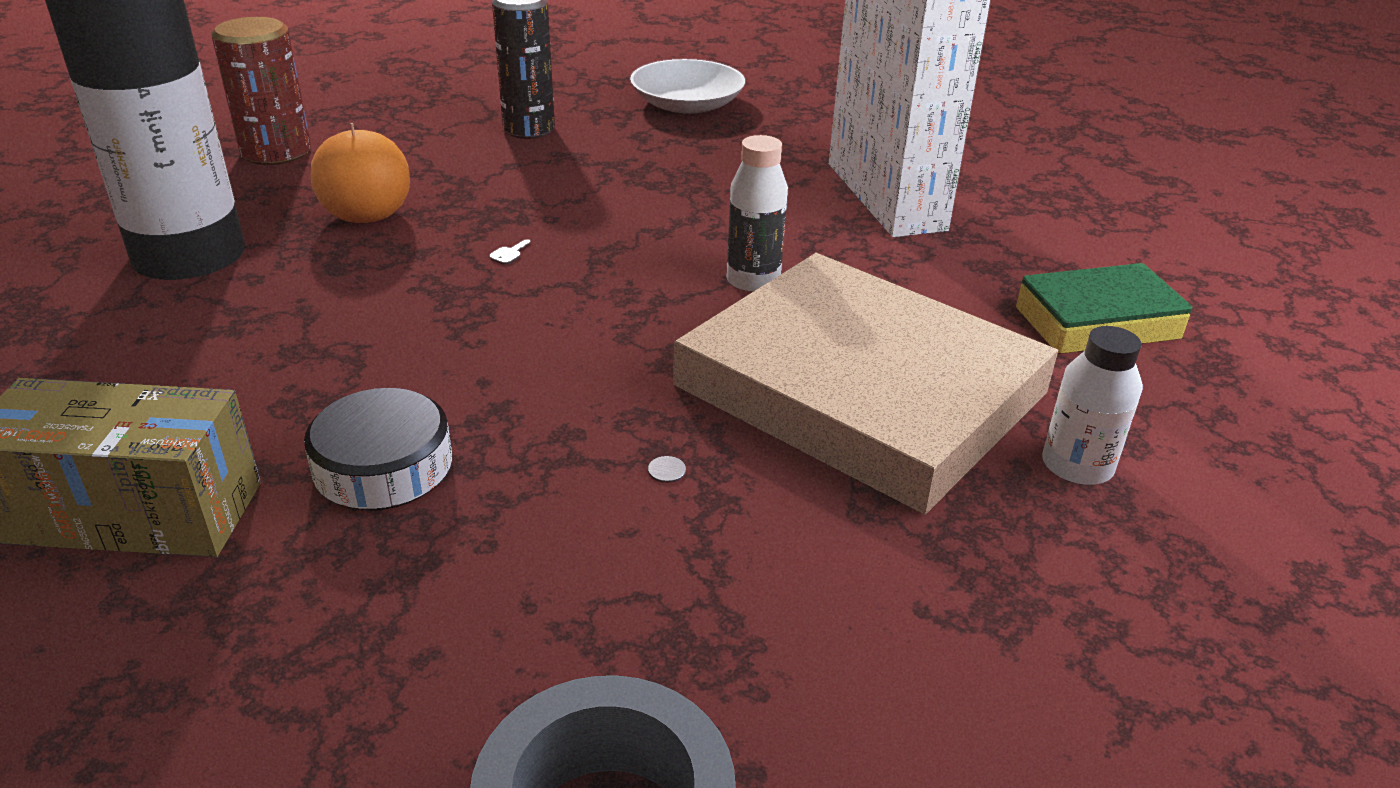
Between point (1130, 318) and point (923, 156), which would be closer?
point (1130, 318)

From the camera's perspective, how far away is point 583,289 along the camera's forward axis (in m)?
0.865

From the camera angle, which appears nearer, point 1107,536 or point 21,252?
point 1107,536

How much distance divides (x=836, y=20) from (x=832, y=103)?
29.6 cm

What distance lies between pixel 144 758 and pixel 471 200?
0.591 m

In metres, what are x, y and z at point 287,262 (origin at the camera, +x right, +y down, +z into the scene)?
(-0.337, -0.108, 0.888)

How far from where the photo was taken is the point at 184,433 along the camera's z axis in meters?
0.592

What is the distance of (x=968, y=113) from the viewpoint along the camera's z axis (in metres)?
0.896

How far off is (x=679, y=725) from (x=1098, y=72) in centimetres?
109.4

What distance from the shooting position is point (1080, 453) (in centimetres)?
67.6

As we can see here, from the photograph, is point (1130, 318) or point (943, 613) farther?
point (1130, 318)

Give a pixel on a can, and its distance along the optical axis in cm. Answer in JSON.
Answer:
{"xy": [524, 67], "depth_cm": 105.3}

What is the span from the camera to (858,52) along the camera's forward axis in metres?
0.963

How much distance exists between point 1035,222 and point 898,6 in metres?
0.237

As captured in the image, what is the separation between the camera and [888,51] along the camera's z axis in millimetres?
904

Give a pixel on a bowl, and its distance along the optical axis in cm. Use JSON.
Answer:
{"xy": [687, 84], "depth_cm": 121.6}

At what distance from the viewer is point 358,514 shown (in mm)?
649

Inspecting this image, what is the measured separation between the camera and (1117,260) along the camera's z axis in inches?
36.46

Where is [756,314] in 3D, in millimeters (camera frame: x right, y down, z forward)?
(40, -56, 770)
